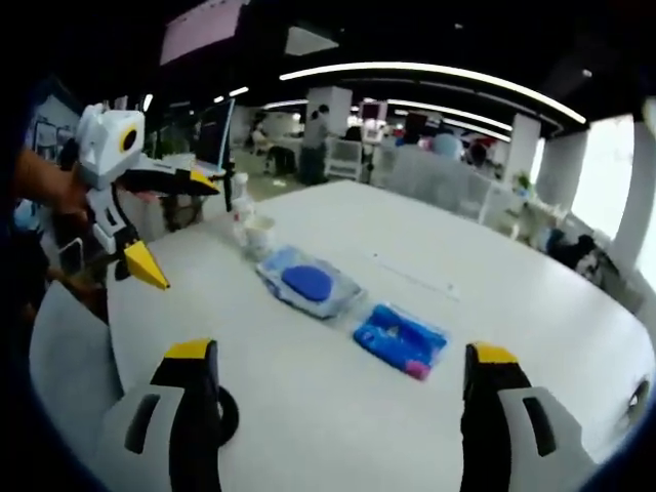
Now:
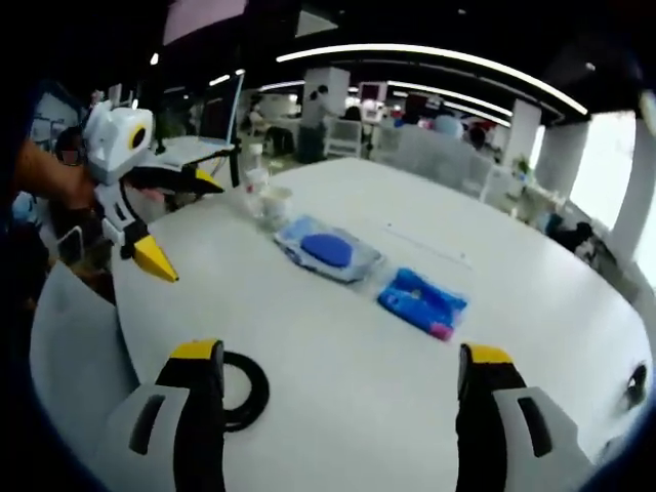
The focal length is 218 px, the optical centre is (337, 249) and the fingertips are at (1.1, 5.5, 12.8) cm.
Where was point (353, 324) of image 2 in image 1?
[325, 361]
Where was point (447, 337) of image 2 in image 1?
[423, 376]
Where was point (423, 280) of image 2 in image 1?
[401, 317]
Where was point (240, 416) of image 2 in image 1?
[220, 431]
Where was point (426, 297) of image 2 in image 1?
[404, 335]
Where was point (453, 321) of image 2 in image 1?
[431, 359]
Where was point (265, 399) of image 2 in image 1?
[235, 425]
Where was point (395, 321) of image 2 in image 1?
[369, 358]
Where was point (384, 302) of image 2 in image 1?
[360, 340]
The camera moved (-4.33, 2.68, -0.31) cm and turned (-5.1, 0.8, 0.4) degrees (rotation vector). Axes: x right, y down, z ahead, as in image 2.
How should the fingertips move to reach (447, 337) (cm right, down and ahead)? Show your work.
Same point in image 1: (423, 376)
Lens distortion: too large to triangulate
Estimated depth ≈ 27.2 cm
Right of the camera ≈ 16.1 cm
Down from the camera ≈ 13.0 cm
From the fingertips = (right, down, depth) - fingertips = (16.1, 13.0, 27.2) - (1.1, 5.5, 12.8) = (15.0, 7.5, 14.4) cm
Would the fingertips close on that exact spot? no
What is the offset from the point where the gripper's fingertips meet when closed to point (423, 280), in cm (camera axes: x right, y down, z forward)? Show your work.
Same point in image 1: (401, 317)
Lens distortion: too large to triangulate
Estimated depth ≈ 32.8 cm
Right of the camera ≈ 13.8 cm
Down from the camera ≈ 5.0 cm
From the fingertips = (right, down, depth) - fingertips = (13.8, 5.0, 32.8) - (1.1, 5.5, 12.8) = (12.7, -0.5, 20.0) cm
Would the fingertips close on that exact spot? no
